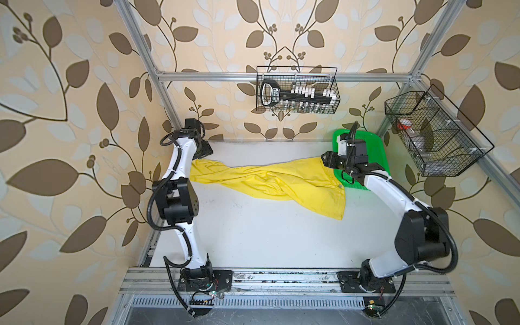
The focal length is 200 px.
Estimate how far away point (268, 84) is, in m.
0.82
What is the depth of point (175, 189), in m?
0.56
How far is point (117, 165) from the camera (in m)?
0.73
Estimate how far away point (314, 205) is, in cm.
93.7
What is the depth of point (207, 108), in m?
1.09
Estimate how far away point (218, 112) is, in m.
1.10
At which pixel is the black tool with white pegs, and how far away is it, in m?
(272, 94), 0.858 m
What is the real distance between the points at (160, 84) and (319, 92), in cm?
74.1
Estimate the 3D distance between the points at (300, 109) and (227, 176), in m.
0.49
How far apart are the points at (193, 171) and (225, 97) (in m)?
0.42
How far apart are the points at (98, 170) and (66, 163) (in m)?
0.10
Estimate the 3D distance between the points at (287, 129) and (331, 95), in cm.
39.8
